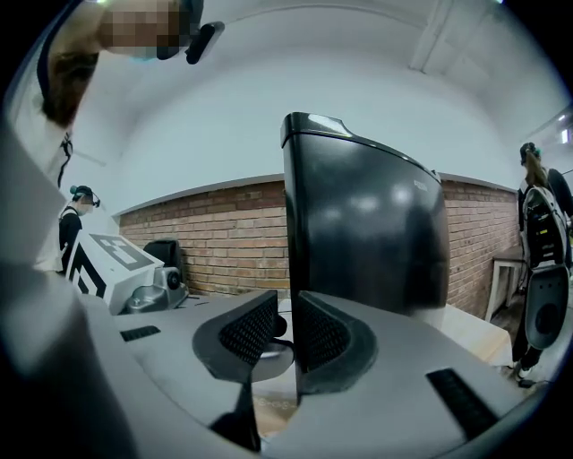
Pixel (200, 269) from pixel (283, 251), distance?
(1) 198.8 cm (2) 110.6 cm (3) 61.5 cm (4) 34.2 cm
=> (3)
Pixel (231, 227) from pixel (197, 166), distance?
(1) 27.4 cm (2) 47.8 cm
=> (2)
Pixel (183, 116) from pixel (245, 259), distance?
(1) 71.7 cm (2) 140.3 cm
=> (2)
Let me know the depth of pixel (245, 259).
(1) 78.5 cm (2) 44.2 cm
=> (1)
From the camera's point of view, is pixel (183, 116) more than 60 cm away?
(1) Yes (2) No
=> (1)
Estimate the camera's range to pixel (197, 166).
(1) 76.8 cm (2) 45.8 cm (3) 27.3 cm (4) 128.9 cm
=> (1)
